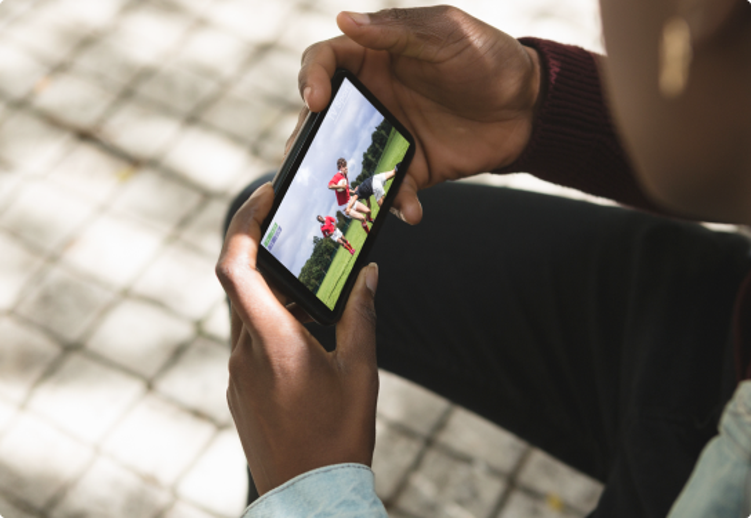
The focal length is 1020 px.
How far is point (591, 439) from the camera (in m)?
0.65
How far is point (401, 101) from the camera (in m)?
0.71
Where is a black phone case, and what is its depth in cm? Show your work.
Location: (283, 185)
Opposite edges: (303, 307), (358, 80)
Size in the image = √((358 - 303)² + (307 - 80)²) = 234 px
True size ≈ 13.7 cm
Distance from the camera = focal length · true size / size in the image = 1020 · 13.7 / 234 = 59.7 cm
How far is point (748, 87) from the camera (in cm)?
39.5
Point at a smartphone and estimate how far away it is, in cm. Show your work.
Location: (333, 199)
Opposite edges: (300, 304), (369, 91)
Size in the image = √((369 - 300)² + (304 - 91)²) = 224 px
True size ≈ 13.8 cm
Distance from the camera = focal length · true size / size in the image = 1020 · 13.8 / 224 = 62.8 cm
